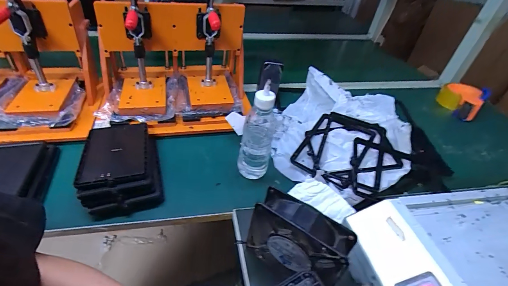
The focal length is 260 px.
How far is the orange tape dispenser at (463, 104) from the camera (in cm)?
76.3
